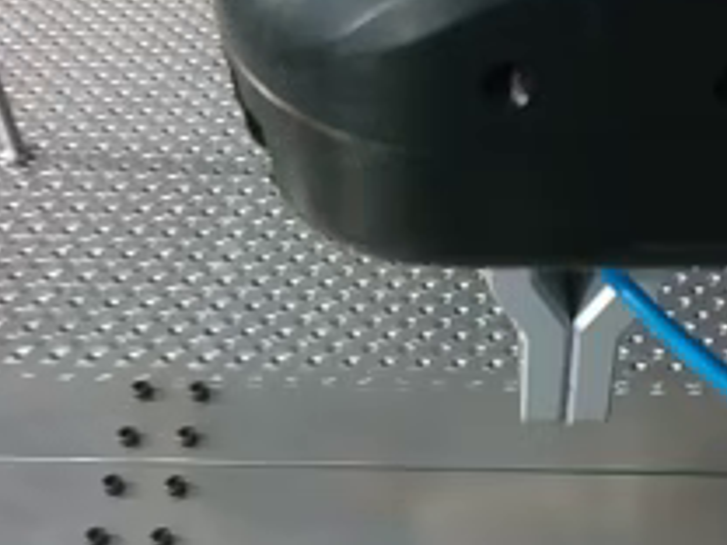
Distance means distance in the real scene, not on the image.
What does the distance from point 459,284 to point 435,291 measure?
16 mm

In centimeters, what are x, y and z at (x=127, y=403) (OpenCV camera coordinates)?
(-12.4, 7.0, 57.6)

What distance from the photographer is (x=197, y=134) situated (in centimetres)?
74.1

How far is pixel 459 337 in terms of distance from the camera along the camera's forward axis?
0.597m

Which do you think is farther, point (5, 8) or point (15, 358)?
point (5, 8)

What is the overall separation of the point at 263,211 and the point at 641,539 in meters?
0.317

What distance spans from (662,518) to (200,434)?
239 millimetres

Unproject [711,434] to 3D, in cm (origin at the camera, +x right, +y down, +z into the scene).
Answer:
(18.2, 8.5, 53.7)

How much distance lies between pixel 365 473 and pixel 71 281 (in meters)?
0.224

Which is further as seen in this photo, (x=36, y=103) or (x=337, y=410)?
(x=36, y=103)

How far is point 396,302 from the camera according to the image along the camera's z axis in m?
0.618

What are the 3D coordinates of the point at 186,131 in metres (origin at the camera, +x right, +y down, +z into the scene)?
(-0.117, -0.095, 0.743)

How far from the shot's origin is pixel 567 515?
1.665 feet

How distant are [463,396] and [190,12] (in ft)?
1.405

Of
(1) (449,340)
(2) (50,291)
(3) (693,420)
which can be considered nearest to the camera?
(3) (693,420)

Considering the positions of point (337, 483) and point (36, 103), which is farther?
point (36, 103)

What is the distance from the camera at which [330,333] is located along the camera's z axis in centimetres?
60.3

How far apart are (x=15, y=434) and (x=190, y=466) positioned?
94mm

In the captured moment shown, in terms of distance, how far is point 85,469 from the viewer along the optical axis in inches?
21.56

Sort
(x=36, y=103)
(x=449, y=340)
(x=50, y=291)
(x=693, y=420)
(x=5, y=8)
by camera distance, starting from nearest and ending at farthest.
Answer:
1. (x=693, y=420)
2. (x=449, y=340)
3. (x=50, y=291)
4. (x=36, y=103)
5. (x=5, y=8)

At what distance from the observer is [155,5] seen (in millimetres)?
859

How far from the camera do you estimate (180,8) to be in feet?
2.795

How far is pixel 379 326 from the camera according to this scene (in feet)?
1.985
